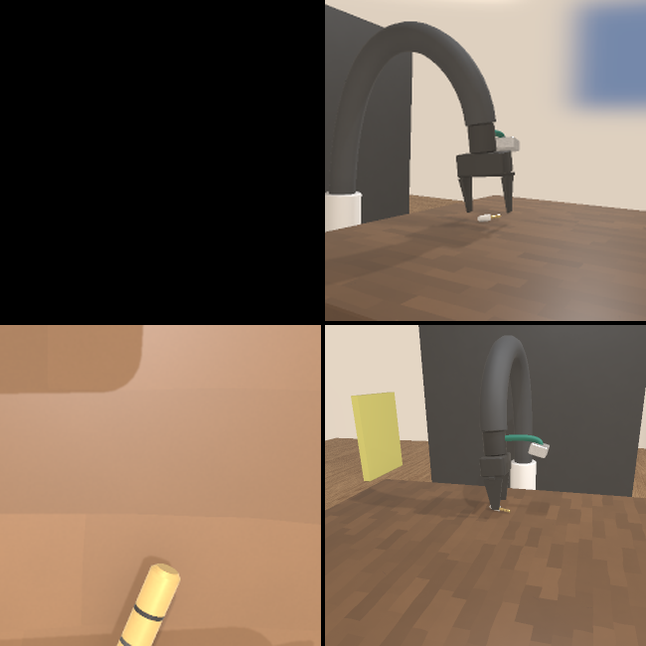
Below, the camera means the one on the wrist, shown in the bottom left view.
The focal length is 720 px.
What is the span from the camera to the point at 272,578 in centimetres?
15.5

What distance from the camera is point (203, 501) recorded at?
14.8 cm

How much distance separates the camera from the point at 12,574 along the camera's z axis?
14.5 cm

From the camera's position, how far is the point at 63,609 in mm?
149

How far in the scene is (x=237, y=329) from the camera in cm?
13.9

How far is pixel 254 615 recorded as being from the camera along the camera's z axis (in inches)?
6.19

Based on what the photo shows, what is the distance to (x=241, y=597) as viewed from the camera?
0.510 ft

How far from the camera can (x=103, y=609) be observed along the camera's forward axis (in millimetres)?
151

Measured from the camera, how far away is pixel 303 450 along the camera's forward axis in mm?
148
